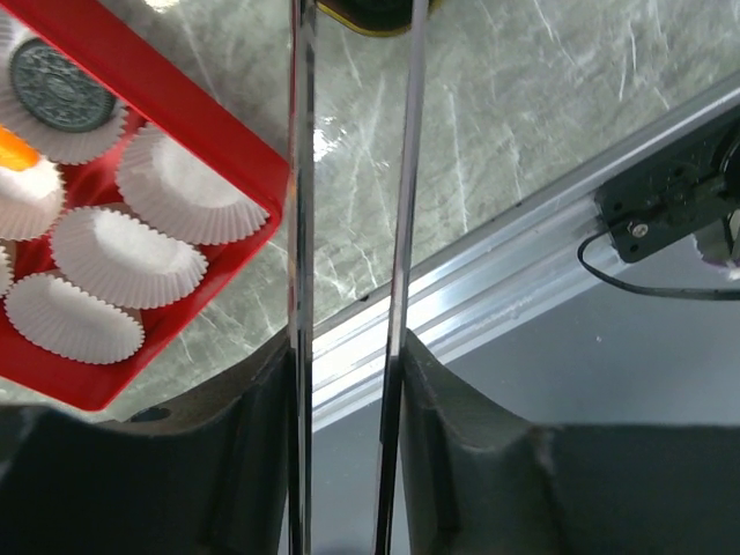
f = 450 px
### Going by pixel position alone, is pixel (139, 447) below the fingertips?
yes

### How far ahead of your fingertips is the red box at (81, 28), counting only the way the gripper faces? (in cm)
12.0 cm

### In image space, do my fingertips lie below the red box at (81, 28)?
yes

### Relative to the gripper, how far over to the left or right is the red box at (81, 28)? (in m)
0.117 m to the left

